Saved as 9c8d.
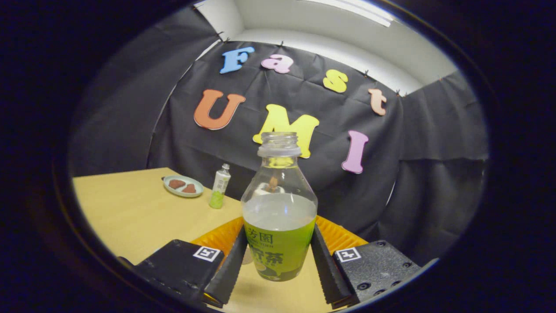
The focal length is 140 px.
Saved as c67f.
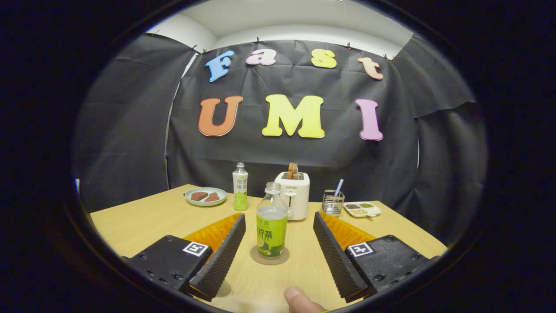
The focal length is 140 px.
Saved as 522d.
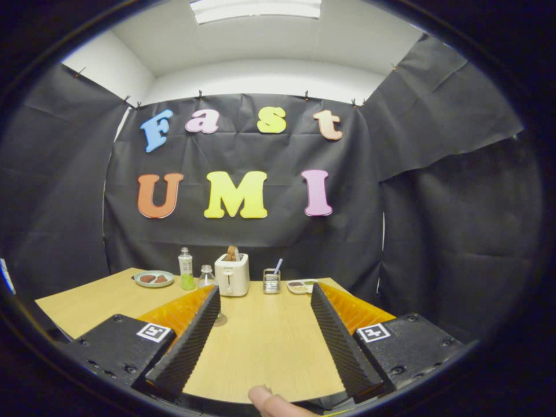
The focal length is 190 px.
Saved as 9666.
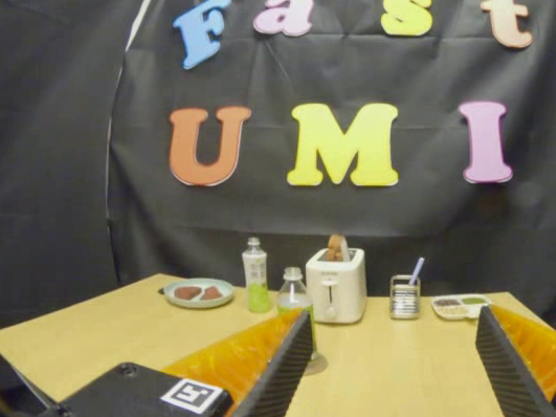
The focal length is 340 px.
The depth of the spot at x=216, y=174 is 1.151 m.
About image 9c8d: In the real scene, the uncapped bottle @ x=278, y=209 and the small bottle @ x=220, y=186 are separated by 0.510 m, point to point.
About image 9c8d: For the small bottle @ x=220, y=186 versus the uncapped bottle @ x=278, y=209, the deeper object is the small bottle.
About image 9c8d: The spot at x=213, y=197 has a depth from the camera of 0.527 m.
